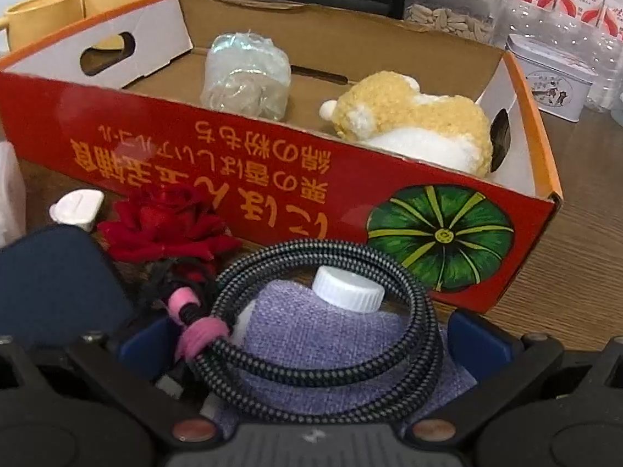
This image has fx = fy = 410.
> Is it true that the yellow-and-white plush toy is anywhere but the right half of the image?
No.
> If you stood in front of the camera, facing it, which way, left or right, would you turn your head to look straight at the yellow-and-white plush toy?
Left.
